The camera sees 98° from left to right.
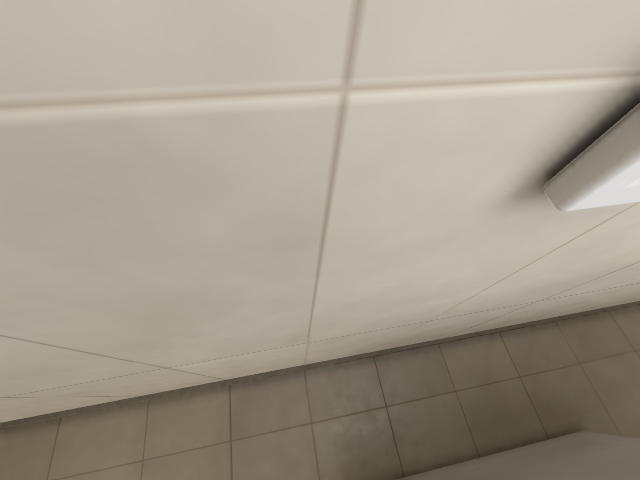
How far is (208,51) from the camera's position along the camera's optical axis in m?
0.087

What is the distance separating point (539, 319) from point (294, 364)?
1082mm

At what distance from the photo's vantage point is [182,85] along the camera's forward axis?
9.5 cm

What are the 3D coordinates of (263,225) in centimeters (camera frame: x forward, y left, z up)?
(17.9, 3.6, 0.9)

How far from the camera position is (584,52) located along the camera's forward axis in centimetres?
11.1

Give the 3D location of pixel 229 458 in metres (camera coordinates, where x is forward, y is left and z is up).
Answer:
(0.992, 0.323, -0.779)

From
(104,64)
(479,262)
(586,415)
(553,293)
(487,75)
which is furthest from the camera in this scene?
(586,415)

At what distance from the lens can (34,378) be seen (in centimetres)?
44.7

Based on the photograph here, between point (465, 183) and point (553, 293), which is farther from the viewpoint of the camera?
point (553, 293)

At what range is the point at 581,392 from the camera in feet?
3.844

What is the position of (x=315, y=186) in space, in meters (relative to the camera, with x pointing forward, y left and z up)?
(0.154, 0.002, 0.030)

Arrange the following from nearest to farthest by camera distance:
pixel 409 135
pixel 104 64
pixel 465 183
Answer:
pixel 104 64 < pixel 409 135 < pixel 465 183

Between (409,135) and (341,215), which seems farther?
(341,215)

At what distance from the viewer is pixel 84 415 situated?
1.025 m

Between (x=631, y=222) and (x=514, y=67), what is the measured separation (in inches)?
12.94

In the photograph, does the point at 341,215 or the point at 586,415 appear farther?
the point at 586,415

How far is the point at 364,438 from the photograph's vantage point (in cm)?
104.6

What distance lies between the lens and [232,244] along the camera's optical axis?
192 mm

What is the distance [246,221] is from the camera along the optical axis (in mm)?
171

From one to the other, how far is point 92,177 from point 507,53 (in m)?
0.177

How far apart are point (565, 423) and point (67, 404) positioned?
1777 millimetres

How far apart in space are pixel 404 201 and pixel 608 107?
0.108 m

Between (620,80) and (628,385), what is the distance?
1747 millimetres
